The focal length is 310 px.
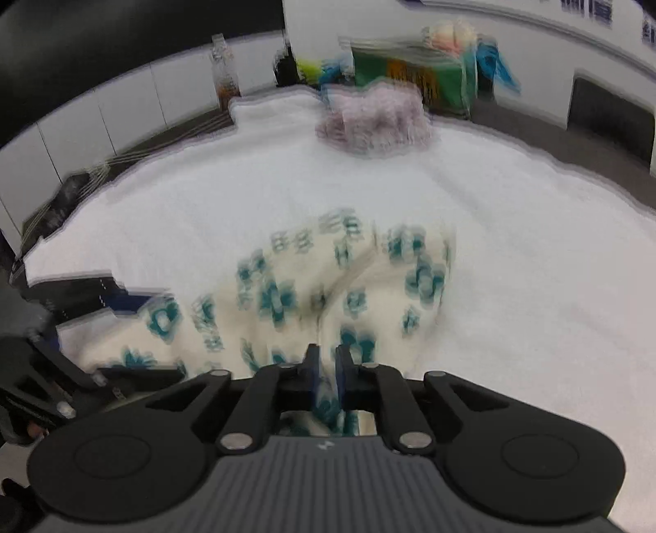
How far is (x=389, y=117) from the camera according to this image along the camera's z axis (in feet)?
1.245

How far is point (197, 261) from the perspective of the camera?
0.285 m

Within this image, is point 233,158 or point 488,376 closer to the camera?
point 488,376

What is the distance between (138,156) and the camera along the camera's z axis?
51.7cm

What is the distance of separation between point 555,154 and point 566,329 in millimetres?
455

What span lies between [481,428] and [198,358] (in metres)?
0.176

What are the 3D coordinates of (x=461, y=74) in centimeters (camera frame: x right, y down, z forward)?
(26.0, -40.6, 46.7)

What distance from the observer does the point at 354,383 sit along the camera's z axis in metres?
0.092

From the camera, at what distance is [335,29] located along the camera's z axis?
2.024 m

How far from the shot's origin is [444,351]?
0.199m

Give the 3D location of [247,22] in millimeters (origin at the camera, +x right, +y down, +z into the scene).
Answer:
(-614, -1905, 1610)

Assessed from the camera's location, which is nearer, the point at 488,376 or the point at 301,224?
the point at 488,376

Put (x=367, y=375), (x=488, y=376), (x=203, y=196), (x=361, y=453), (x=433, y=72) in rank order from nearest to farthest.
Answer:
1. (x=361, y=453)
2. (x=367, y=375)
3. (x=488, y=376)
4. (x=203, y=196)
5. (x=433, y=72)

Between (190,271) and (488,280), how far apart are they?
0.274 metres

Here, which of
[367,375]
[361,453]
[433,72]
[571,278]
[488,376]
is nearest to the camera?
[361,453]

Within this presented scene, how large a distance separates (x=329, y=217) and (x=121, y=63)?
73.78 inches

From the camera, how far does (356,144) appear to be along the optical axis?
0.428 metres

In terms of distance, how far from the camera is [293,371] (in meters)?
0.095

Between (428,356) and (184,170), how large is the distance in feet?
1.435

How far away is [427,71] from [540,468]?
661 mm

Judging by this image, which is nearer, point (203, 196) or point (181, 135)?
point (203, 196)

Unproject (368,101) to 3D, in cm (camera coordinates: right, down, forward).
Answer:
(5.9, -27.2, 40.8)

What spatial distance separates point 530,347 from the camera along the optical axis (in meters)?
0.190
